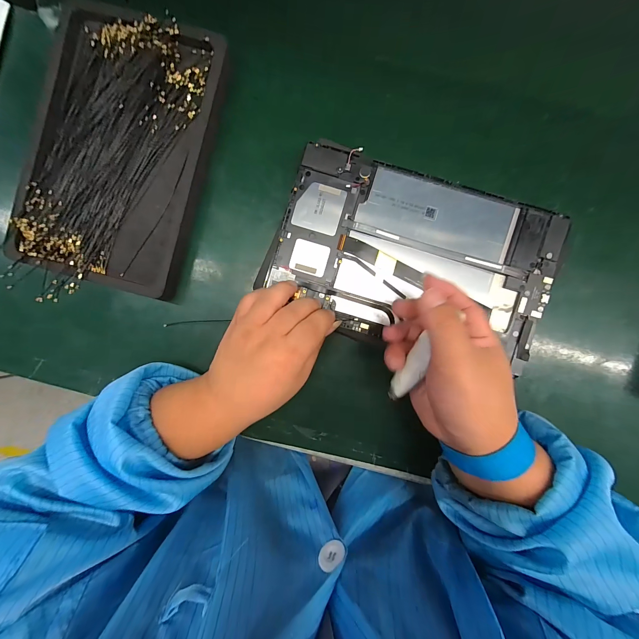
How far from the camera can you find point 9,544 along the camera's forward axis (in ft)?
0.512

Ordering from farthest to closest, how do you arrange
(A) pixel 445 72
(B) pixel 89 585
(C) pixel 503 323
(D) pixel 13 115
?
(A) pixel 445 72 > (D) pixel 13 115 > (C) pixel 503 323 > (B) pixel 89 585

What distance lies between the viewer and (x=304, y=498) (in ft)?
0.796

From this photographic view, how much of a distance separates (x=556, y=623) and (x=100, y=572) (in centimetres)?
26.4

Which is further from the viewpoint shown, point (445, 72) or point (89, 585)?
point (445, 72)

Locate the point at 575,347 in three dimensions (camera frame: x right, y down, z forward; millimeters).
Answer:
(252, 28, 270)

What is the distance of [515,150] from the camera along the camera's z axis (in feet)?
1.383

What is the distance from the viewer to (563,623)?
0.155 metres

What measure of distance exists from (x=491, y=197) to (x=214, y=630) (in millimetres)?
351

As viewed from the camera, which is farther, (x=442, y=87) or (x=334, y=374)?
(x=442, y=87)

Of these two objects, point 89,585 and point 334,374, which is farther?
point 334,374

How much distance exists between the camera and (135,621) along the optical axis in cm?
14.7

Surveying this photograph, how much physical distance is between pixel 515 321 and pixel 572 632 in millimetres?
197

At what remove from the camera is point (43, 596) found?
0.464 ft

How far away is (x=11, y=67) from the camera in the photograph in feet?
0.885

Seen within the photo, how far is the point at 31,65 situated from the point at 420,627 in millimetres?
564

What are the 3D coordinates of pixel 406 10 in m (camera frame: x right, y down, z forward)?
(0.146, -0.519, 0.460)

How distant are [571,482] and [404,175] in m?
0.248

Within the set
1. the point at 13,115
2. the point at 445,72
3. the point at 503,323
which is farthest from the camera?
the point at 445,72

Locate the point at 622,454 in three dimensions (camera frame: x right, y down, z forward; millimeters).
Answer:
(302, 134, 273)

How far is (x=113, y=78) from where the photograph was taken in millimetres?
248

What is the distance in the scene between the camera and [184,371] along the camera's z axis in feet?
0.827

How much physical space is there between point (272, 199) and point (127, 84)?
16.1cm
